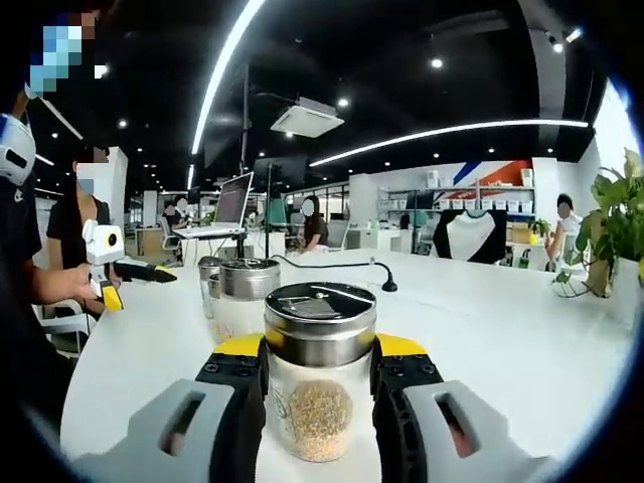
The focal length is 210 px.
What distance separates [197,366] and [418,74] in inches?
131.87

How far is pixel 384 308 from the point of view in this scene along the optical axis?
367 millimetres

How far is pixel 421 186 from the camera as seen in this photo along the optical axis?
4871 millimetres

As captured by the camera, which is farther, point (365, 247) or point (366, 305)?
point (365, 247)

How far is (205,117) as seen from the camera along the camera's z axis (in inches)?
98.21

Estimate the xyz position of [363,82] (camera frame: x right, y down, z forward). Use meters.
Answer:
(0.638, -2.294, 2.387)

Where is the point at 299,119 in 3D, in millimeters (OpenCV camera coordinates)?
(-316, -1919, 2948)

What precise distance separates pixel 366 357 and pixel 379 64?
3.07 m

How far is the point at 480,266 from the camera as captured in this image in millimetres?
680

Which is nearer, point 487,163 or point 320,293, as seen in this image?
point 320,293

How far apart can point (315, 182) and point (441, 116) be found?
382.7 centimetres

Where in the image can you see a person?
[25, 252]

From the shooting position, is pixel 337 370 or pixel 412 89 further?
pixel 412 89

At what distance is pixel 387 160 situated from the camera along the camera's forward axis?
5247 millimetres

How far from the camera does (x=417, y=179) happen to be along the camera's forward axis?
4.93 m

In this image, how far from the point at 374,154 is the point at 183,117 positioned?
4.49 metres

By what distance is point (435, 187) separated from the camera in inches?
174.85

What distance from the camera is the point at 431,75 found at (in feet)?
6.35
